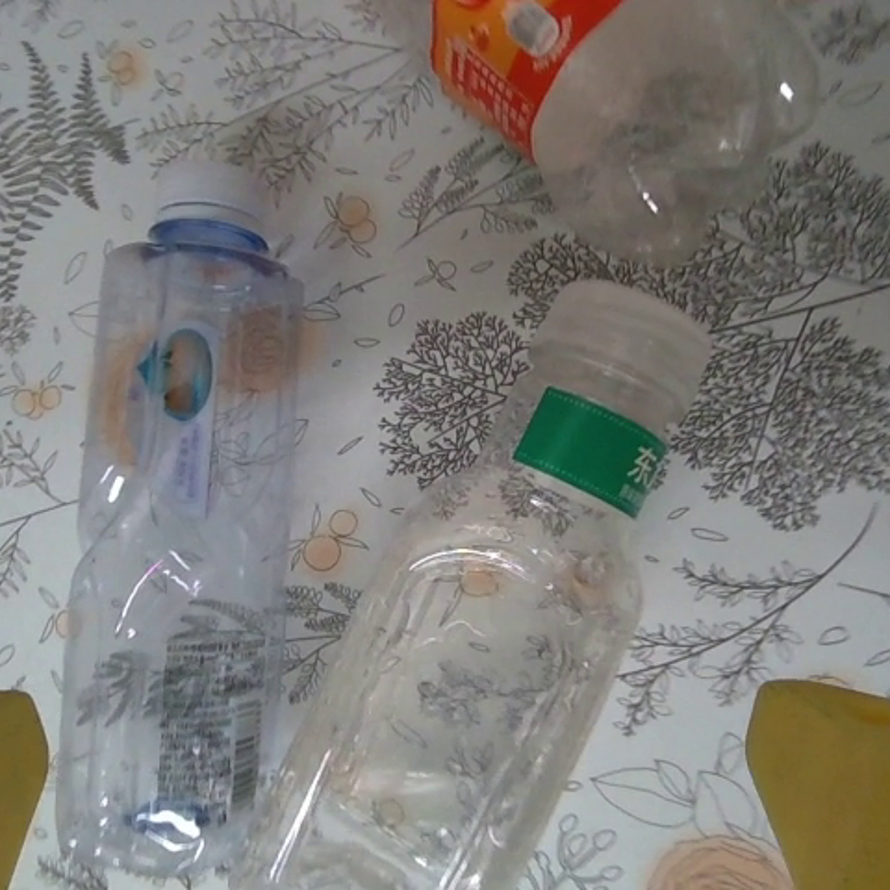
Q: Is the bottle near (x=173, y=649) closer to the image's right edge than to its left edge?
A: No
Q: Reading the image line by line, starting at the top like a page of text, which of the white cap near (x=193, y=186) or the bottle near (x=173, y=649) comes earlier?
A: The white cap
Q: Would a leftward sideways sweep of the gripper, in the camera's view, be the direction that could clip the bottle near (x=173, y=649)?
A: Yes
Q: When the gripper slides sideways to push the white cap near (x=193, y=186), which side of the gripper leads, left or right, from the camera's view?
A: Left
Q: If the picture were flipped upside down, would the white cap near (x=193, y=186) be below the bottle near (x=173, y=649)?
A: Yes
